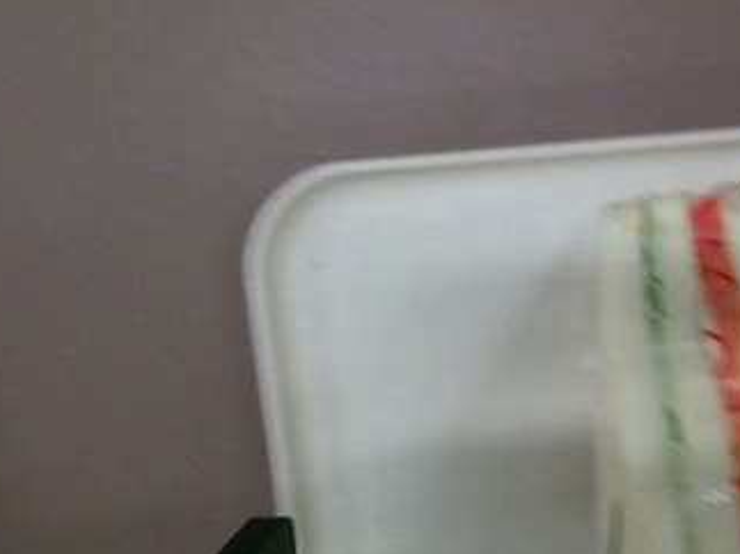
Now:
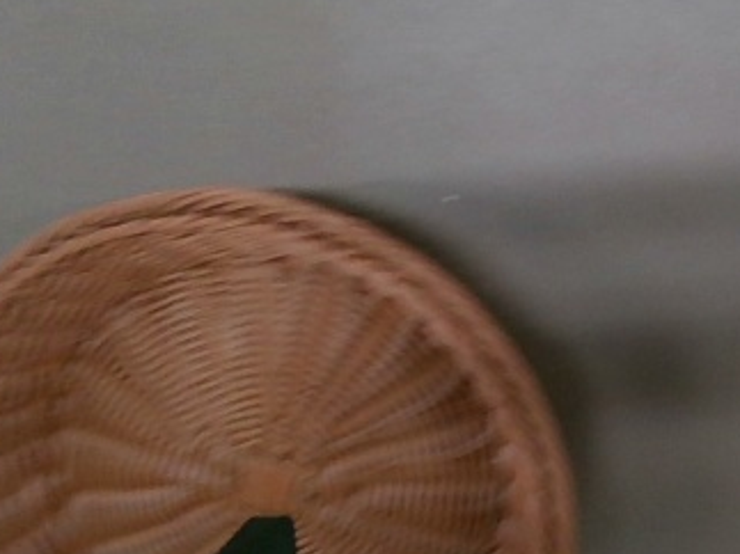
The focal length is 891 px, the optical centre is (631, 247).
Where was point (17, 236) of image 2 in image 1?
out of view
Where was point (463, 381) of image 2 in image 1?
out of view
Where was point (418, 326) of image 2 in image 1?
out of view
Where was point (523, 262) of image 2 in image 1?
out of view
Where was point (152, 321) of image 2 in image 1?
out of view
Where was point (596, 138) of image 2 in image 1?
out of view
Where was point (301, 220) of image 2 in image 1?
out of view
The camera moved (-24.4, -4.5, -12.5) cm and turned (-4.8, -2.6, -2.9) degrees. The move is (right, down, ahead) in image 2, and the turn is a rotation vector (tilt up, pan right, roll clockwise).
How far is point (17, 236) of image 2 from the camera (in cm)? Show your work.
Same point in image 1: out of view, so can't triangulate
Depth ≈ 42.1 cm
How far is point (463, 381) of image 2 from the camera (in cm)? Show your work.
Same point in image 1: out of view, so can't triangulate
Depth ≈ 41.0 cm
